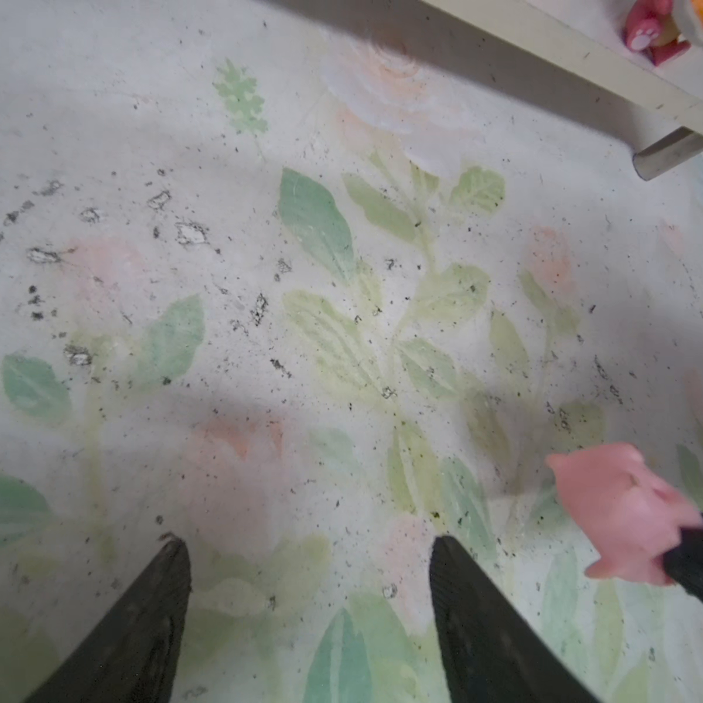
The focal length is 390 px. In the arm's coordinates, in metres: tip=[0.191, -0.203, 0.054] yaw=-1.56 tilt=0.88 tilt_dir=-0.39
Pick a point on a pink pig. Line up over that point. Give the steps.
Pink pig: at (622, 504)
Going straight down, the gripper lands at: (253, 542)
Gap right in the picture ≈ 0.103 m
Gap up in the picture ≈ 0.011 m
Picture right, in the arm's axes = (cos(yaw), sin(yaw)) = (cos(-1.56), sin(-1.56)) = (0.011, -1.000)
Picture up, in the arm's axes = (-sin(yaw), cos(yaw)) = (1.000, 0.011)
Move = gap right * picture right + gap up * picture up = 0.103 * (0.011, -1.000) + 0.011 * (1.000, 0.011) = (0.012, -0.103) m
Target = tip + move = (0.191, -0.203) + (0.012, -0.103) = (0.203, -0.306) m
Length of the move = sqrt(0.012^2 + (-0.103)^2) = 0.104 m
Lined up to begin with (within 0.02 m)? 0.104 >= 0.02, so no
